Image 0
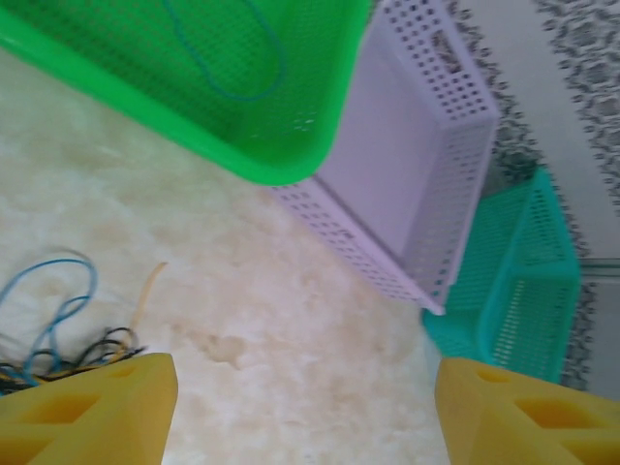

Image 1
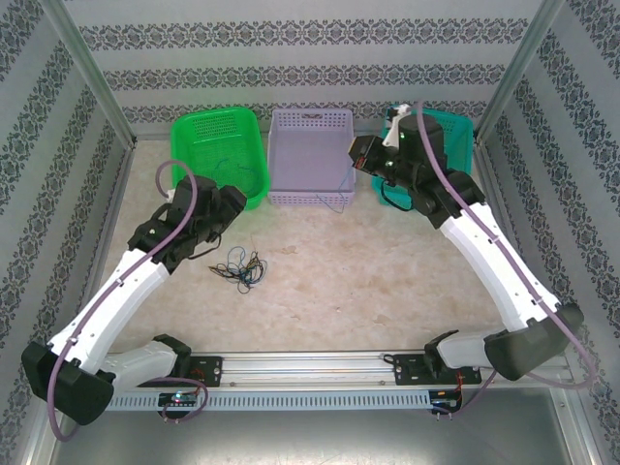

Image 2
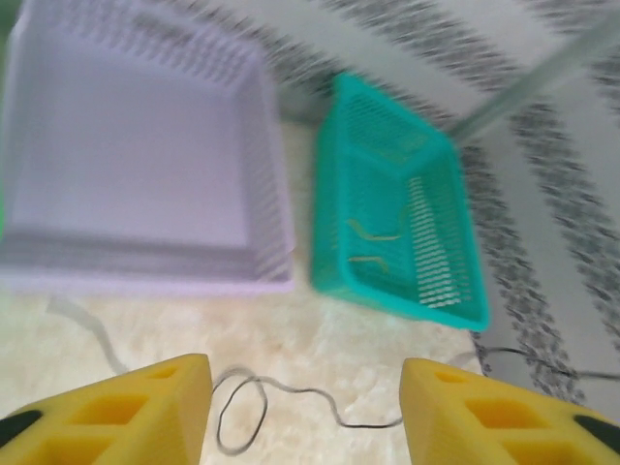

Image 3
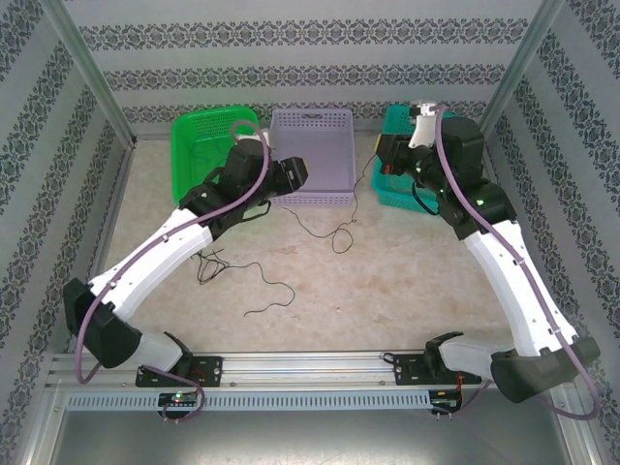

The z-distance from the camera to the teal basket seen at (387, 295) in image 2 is 16.3 inches.
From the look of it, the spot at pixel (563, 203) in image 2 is 24.5 inches from the camera.
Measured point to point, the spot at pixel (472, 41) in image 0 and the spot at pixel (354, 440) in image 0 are 20.5 inches apart.
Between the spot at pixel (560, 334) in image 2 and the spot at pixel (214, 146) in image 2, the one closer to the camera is the spot at pixel (214, 146) in image 2.
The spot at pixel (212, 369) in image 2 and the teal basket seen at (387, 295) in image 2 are 7.8 inches apart.
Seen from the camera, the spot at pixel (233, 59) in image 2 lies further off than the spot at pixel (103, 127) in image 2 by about 3.5 inches.
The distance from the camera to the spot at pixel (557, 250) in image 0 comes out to 26.9 inches.
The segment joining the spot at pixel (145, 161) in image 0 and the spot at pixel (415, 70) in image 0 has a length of 16.2 inches.
